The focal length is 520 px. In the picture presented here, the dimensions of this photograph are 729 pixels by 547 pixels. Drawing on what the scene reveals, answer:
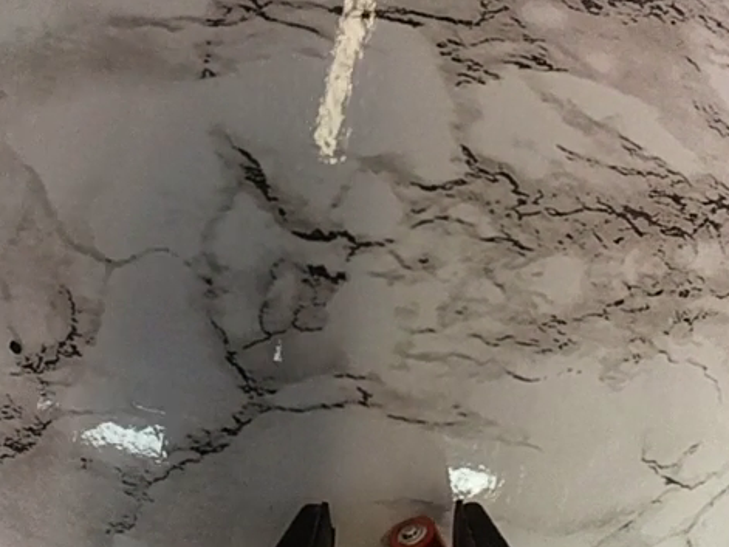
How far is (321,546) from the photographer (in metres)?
0.083

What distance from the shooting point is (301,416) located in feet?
0.309

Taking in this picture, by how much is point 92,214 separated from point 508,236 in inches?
3.01

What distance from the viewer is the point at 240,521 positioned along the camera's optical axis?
95mm

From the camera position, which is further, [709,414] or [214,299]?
[709,414]

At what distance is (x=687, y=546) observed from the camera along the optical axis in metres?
0.117

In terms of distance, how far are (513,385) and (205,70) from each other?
8.3 centimetres

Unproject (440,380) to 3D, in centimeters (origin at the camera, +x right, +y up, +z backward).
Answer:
(1.4, -2.0, -9.7)

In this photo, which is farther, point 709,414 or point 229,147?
point 709,414

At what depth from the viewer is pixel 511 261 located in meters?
0.096

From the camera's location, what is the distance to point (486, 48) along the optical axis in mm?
90

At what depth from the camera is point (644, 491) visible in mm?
110

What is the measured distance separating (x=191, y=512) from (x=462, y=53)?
10.3 centimetres

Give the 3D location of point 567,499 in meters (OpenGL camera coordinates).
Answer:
(0.046, -0.052, -0.106)

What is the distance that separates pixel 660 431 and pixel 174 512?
4.34 inches

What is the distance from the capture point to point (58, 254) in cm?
8.4

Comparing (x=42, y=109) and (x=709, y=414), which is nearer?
(x=42, y=109)

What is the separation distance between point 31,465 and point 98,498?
1.6cm

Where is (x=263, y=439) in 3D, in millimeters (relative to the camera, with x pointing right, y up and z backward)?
(-19, -31, -94)

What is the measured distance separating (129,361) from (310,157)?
4.9cm

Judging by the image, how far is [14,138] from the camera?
8.0cm
